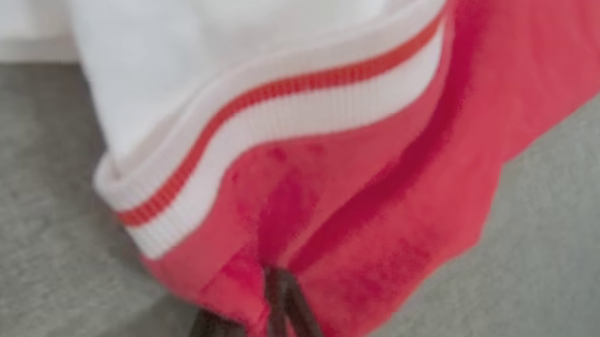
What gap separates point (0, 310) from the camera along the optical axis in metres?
0.082

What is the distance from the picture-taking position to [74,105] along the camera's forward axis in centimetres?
9.2

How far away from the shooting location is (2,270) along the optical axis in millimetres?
82

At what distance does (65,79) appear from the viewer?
0.092m

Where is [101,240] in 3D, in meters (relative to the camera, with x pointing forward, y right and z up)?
(0.092, -0.037, -0.013)

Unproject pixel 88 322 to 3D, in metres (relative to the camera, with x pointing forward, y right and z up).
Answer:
(0.089, -0.039, -0.028)

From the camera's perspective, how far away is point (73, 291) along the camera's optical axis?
0.088 metres

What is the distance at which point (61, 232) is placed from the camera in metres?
0.088

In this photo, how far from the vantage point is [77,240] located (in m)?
0.089

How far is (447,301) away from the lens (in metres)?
0.162

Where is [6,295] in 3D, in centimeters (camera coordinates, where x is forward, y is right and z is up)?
(8.2, -5.0, -2.2)

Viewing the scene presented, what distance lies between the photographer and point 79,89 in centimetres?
9.3
